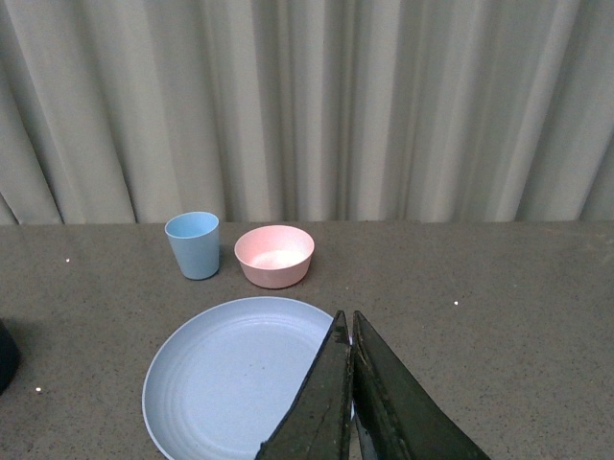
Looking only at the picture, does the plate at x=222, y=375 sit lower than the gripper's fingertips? yes
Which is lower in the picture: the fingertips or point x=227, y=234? the fingertips
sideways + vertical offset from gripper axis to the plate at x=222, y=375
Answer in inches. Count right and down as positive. -4.0, 10.6
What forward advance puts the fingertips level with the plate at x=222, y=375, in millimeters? 206
